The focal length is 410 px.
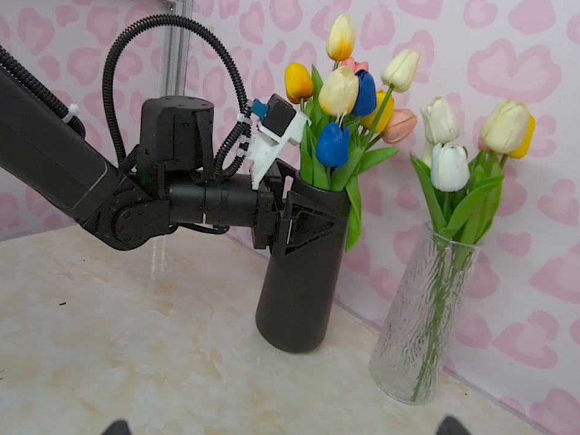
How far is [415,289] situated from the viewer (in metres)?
0.47

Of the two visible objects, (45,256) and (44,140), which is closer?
(44,140)

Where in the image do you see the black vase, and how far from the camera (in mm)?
[295, 302], 505 mm

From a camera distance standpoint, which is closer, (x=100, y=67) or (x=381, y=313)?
(x=381, y=313)

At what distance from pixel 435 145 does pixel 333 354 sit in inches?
11.25

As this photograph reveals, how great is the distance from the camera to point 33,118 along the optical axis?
30.3 cm

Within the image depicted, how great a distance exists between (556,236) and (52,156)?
0.54m

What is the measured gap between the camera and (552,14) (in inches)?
18.19

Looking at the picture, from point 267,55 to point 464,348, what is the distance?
0.53m

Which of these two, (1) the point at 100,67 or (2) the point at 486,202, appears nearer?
(2) the point at 486,202

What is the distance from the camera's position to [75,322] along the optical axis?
19.72 inches

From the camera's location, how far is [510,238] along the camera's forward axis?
0.52 meters

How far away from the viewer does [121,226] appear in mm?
376

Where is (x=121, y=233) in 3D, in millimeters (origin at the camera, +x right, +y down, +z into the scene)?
(-157, 14, 378)

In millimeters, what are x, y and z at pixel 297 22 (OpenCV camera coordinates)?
(12, -296, 655)

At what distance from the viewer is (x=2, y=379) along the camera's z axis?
40.9 centimetres

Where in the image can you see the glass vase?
[429, 323]

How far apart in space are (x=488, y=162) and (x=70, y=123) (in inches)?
15.09

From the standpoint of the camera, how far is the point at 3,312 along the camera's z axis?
1.603ft
